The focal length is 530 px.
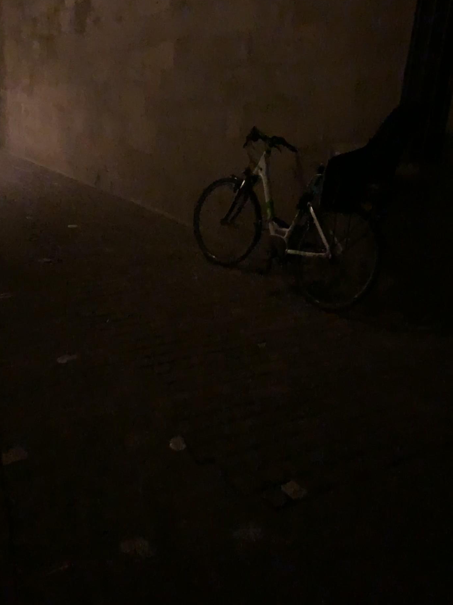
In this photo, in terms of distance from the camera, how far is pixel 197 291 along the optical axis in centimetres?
372

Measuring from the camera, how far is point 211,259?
4.33 meters

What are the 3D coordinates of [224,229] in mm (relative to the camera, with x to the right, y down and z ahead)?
(-21, -610, 4422)

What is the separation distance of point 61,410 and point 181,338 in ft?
2.92

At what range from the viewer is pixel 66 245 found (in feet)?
15.3

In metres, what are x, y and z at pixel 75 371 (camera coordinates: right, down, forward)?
(-0.77, 0.35, 2.67)

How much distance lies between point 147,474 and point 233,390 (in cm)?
69

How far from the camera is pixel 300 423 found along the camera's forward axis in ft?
7.55

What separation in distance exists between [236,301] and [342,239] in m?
0.89

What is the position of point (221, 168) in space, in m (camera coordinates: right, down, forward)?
(-0.05, -1.26, 4.93)

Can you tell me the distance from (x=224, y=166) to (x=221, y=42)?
108cm

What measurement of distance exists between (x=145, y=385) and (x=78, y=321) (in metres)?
0.89

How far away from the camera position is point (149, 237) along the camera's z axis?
16.3ft

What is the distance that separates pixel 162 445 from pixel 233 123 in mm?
3388

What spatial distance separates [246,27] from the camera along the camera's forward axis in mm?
4390

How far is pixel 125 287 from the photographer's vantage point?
378 centimetres

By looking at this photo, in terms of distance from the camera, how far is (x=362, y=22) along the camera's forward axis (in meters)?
3.47

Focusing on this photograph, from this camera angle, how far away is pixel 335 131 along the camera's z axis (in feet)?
12.5
